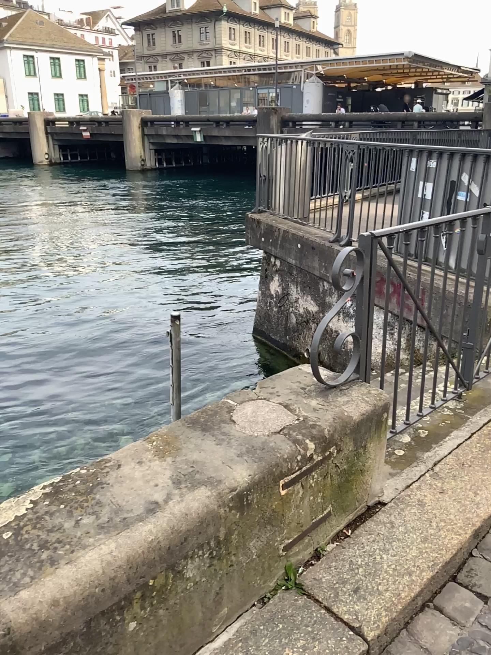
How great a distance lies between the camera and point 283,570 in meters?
1.79

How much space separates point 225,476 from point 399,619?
0.75 m

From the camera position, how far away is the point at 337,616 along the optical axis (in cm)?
167

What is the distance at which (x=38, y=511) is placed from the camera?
4.65ft

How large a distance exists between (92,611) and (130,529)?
0.64 ft

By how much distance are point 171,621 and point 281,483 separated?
493mm

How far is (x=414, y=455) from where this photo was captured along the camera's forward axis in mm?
2469

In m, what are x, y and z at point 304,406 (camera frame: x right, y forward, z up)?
(0.22, 1.97, -0.31)

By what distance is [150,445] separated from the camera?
1.71 meters

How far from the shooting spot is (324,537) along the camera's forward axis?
1.96 meters

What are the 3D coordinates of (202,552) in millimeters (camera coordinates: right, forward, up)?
(-117, 1501, -639)

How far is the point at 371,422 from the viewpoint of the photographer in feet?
6.66

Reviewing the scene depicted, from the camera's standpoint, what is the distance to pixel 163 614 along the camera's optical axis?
4.73 ft

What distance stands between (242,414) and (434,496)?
91 cm

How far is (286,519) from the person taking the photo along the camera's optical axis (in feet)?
5.80

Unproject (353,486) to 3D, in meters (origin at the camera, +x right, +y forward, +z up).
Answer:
(0.41, 2.06, -0.63)

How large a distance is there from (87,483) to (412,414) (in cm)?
181
